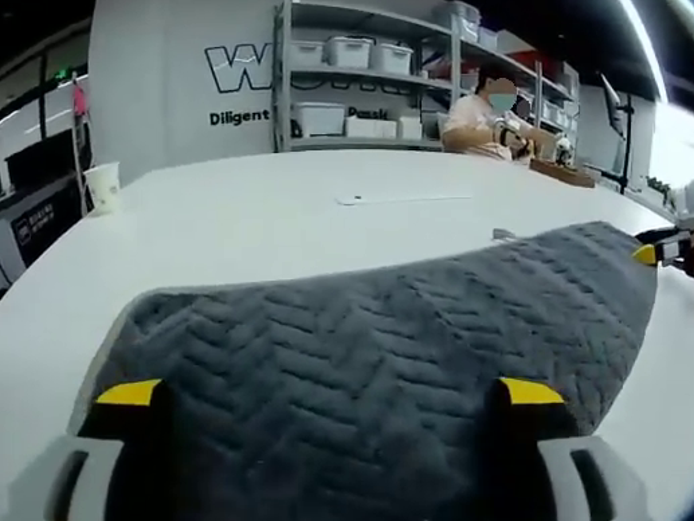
[request] How far is the grey towel at column 363, row 368 from me, looking through this camera in inches?
[reply] around 5.0 inches
[request] How far is the spot at column 505, row 275 from me, looking through this camera in inches?
[reply] around 8.1 inches
[request] How far is the white table at column 255, row 227 from me, looking through this camera in inches?
[reply] around 11.8 inches
[request] How far is the spot at column 427, row 339 from me, looking through this camera in inches?
[reply] around 5.7 inches
[request] How far is the spot at column 498, row 275 from me, looking through this camera in inches?
[reply] around 8.1 inches
[request] How far is the spot at column 193, row 73 from me, looking through this camera in inches?
[reply] around 70.3 inches
